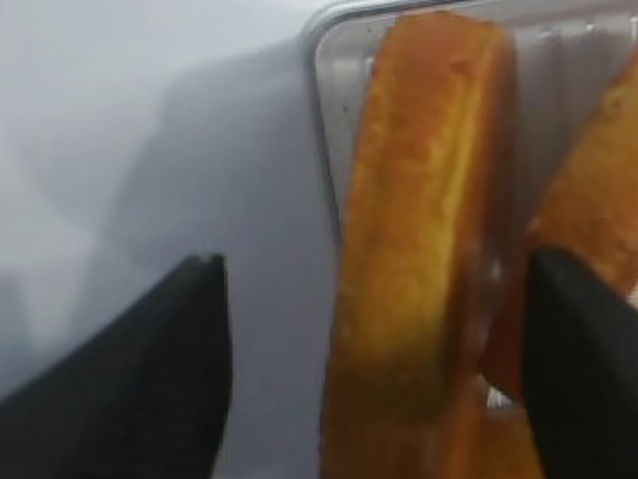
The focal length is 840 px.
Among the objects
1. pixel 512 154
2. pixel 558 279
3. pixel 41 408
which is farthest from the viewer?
pixel 512 154

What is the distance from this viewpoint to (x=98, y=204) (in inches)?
7.98

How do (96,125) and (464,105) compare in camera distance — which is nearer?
(464,105)

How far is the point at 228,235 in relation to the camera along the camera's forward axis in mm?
207

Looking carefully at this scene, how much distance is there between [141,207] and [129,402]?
0.126 metres

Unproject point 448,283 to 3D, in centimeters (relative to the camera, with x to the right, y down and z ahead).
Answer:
(1.8, 0.6, 11.9)

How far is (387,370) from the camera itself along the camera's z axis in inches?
4.69

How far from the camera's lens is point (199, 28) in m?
0.191

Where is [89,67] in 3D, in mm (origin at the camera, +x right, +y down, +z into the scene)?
(-52, -39, 193)

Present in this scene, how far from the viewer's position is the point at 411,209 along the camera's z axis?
0.118 m

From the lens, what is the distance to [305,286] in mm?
212

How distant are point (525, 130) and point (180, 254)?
0.089 m

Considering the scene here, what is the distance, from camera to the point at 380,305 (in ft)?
0.387

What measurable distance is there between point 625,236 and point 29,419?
0.087 m

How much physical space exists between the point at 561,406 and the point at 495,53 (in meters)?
0.060

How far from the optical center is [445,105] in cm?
12.2

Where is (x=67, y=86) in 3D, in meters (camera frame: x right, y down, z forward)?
(-0.057, -0.035, 0.194)

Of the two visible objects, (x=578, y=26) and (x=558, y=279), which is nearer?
(x=558, y=279)

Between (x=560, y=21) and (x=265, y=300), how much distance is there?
9.9cm

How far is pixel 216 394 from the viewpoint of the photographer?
0.380 feet

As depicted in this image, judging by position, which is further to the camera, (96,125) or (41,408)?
(96,125)

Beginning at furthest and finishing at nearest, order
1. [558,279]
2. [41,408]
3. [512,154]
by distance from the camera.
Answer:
1. [512,154]
2. [558,279]
3. [41,408]

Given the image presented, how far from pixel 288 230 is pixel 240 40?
0.047 meters
